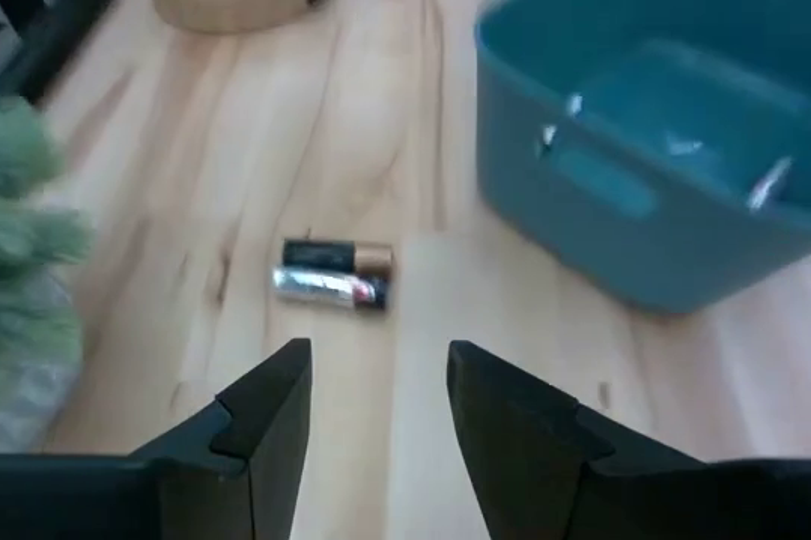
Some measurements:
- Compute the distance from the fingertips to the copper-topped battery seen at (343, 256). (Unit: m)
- Approx. 0.105 m.
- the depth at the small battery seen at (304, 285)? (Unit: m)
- Approx. 0.207 m.
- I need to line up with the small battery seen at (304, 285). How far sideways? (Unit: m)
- 0.024 m left.
